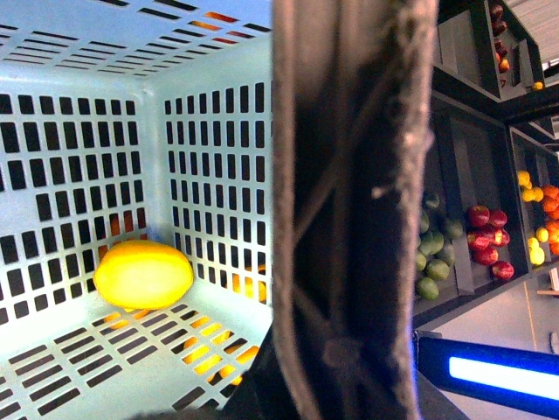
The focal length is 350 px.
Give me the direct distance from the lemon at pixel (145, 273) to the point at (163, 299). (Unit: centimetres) 2.9 centimetres
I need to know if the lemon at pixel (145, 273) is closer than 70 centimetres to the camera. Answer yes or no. yes
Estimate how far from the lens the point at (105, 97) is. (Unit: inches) 11.3 inches
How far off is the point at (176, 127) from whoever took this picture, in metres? 0.298 metres
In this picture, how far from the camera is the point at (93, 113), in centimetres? 28.2 centimetres
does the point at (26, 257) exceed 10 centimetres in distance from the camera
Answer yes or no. yes
